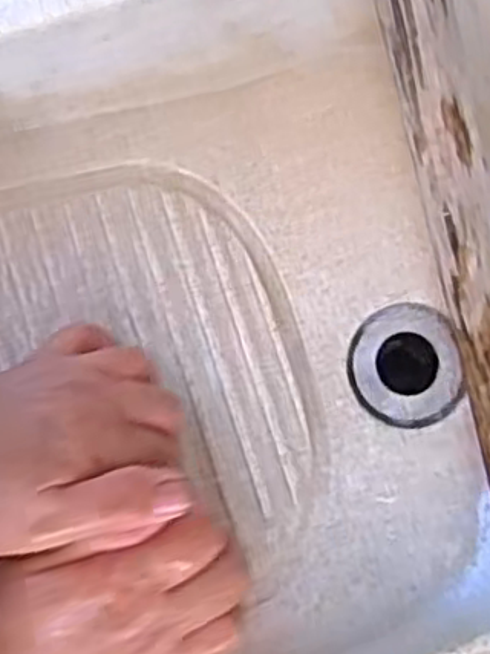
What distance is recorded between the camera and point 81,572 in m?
0.392

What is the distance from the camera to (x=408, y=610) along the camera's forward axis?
479mm

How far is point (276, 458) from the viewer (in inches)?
19.12

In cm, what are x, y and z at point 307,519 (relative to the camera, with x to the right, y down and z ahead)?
(3.3, 9.6, 48.4)

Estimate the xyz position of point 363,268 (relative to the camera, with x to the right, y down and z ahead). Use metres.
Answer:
(0.065, -0.032, 0.500)

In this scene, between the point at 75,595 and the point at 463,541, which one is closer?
the point at 75,595

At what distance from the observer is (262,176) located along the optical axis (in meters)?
0.509

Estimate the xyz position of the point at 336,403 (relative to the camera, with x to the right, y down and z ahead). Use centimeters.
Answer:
(4.9, 3.9, 49.5)

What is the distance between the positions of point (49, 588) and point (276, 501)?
0.131 meters

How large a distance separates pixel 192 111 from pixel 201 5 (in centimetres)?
9.6

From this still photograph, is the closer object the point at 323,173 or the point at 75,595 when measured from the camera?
the point at 75,595

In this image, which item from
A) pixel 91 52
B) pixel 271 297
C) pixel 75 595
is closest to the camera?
pixel 75 595

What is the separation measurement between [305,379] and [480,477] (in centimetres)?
10.3

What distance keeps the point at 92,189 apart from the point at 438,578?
0.269 meters

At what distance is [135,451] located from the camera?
1.331 feet

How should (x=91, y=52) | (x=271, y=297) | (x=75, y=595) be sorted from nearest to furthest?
(x=75, y=595) < (x=91, y=52) < (x=271, y=297)

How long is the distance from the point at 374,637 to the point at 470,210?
219mm

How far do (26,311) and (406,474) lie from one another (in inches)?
8.25

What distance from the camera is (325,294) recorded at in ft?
1.643

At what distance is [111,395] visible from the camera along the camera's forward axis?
420mm

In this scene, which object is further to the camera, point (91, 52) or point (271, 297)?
point (271, 297)

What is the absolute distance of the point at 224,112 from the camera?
20.12 inches

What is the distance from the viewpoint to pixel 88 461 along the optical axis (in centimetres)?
39.0
